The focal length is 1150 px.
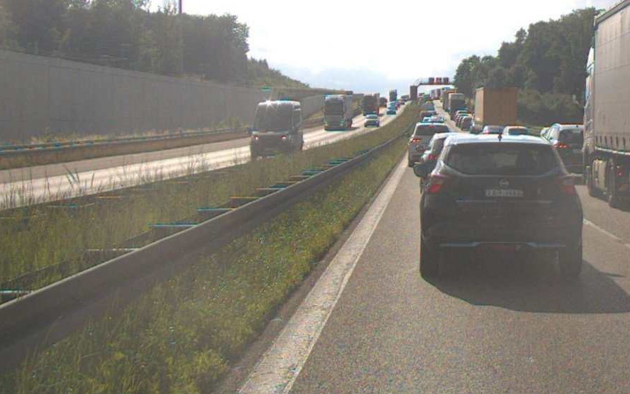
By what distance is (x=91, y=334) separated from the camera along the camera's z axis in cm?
661

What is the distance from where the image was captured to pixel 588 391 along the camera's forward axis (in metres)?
6.82

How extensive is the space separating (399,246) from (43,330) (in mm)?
9701

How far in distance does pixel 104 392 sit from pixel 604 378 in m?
3.14

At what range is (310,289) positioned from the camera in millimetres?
11279

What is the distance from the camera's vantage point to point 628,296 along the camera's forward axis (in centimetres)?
1061

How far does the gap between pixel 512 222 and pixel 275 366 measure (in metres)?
4.53

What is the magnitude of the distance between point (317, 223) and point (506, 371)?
8984 mm

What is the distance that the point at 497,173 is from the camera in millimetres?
11479

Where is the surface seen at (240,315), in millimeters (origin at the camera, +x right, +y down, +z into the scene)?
(-551, 842, 8818)

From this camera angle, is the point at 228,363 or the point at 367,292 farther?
the point at 367,292

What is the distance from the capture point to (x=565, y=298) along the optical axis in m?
10.4

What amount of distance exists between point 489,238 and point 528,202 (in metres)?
0.54

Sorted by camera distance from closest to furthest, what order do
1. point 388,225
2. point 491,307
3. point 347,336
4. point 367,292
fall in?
point 347,336, point 491,307, point 367,292, point 388,225

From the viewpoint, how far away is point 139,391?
6086 millimetres

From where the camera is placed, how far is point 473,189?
11.6 m

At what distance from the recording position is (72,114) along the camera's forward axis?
82.2m

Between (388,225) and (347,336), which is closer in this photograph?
(347,336)

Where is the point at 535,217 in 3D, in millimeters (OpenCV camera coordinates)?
(2233, 209, 11507)

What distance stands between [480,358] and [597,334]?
1.29 metres

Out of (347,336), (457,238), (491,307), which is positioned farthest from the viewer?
(457,238)

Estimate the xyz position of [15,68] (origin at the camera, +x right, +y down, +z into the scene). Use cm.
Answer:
(-1778, -737, 7122)

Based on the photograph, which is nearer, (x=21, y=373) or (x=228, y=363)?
(x=21, y=373)
